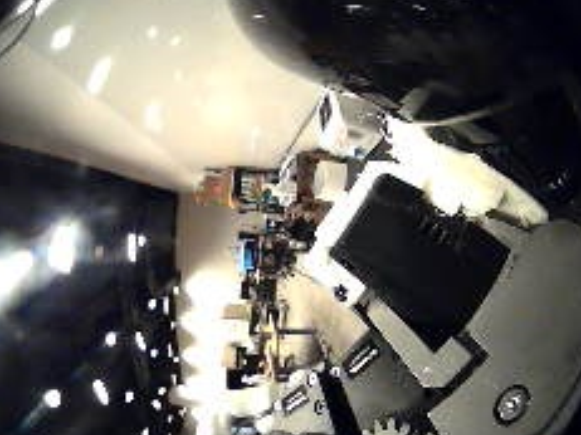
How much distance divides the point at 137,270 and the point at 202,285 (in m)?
2.202

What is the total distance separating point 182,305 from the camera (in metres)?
5.232

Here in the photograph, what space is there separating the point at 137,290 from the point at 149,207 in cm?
223.5

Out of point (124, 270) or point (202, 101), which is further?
point (124, 270)

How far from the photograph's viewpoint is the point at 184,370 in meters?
4.492

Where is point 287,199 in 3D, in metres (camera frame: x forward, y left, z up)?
(1.661, 0.020, 0.155)

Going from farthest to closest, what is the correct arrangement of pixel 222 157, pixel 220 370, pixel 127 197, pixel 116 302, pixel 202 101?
pixel 220 370 → pixel 127 197 → pixel 116 302 → pixel 222 157 → pixel 202 101

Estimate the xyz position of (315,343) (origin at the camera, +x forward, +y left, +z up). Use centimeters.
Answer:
(257.2, -43.6, -193.3)

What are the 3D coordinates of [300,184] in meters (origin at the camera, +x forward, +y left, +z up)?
(1.552, -0.084, 0.267)

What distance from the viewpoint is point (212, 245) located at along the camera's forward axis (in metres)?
5.603

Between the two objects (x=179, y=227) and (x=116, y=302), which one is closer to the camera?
(x=116, y=302)

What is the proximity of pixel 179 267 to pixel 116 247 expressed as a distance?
2645mm

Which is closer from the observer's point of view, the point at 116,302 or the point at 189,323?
the point at 116,302

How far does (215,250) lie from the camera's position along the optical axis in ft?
18.348

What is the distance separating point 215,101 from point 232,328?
5.965 m

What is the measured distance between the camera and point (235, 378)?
1710 millimetres

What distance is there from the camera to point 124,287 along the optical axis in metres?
3.141

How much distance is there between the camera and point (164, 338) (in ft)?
14.468

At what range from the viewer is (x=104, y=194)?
2.700 m

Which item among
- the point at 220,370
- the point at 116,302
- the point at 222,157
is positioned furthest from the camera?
the point at 220,370

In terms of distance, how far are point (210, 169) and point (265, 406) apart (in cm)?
286.0

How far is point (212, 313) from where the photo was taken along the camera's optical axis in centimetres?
524.5

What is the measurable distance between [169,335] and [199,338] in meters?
1.049
